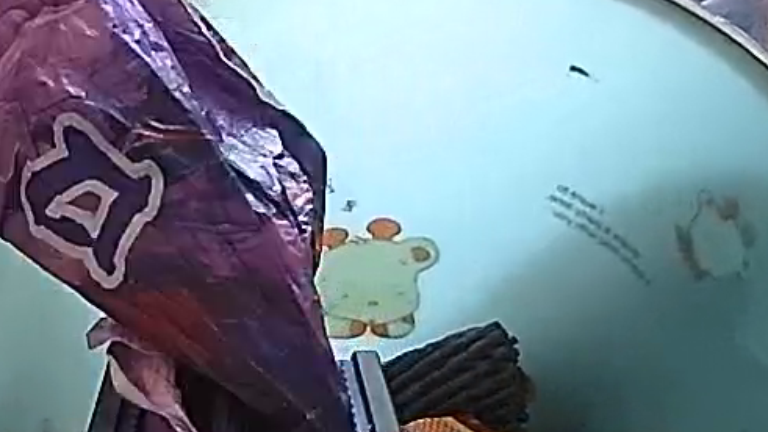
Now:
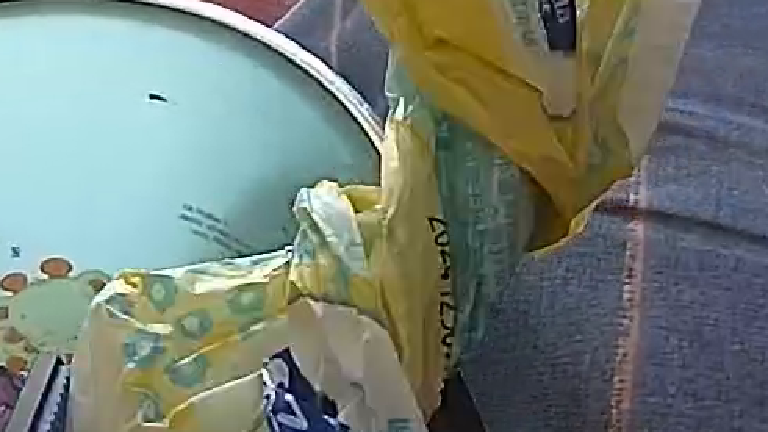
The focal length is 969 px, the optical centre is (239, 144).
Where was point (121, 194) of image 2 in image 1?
[481, 164]
